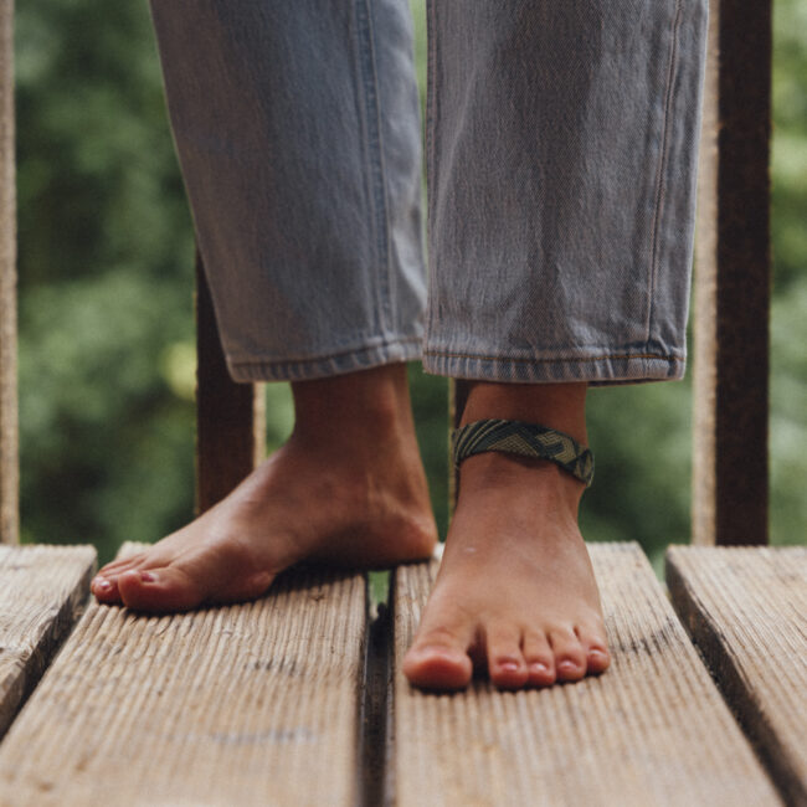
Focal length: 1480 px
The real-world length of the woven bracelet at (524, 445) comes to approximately three inches.
